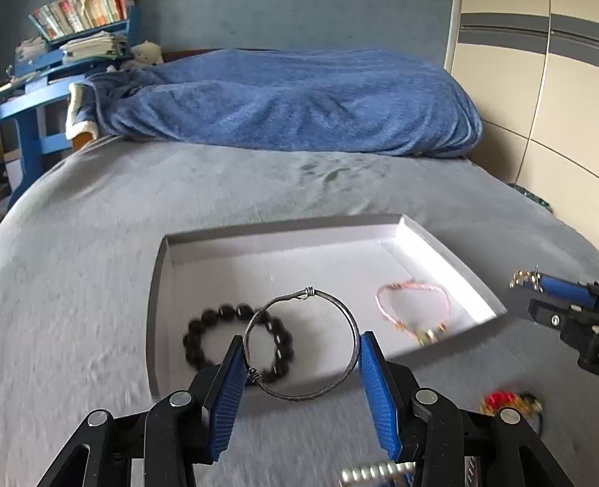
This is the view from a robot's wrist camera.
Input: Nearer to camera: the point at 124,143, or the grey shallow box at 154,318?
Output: the grey shallow box at 154,318
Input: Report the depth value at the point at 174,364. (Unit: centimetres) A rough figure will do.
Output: about 19 cm
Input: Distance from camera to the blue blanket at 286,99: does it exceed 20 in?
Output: yes
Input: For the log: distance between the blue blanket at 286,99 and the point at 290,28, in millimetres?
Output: about 914 mm
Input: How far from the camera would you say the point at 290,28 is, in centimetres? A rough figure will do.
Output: about 130 cm
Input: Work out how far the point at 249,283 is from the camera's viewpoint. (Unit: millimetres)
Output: about 279 mm
